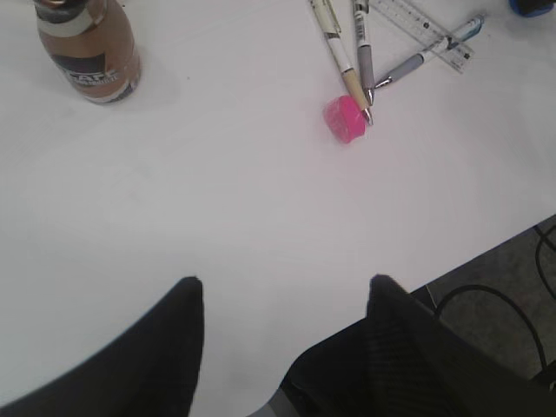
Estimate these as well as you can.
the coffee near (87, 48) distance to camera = 10.4 inches
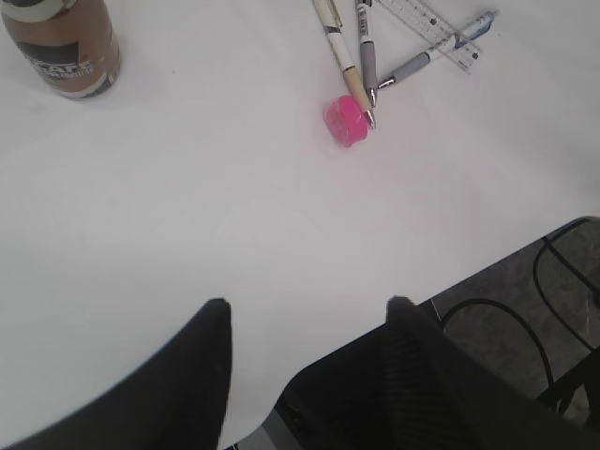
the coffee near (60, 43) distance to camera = 10.3 inches
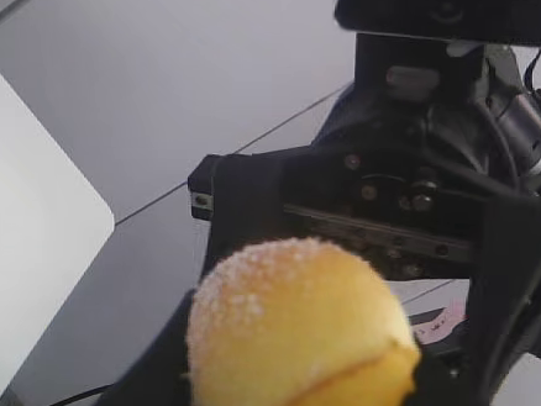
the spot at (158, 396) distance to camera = 3.2 inches
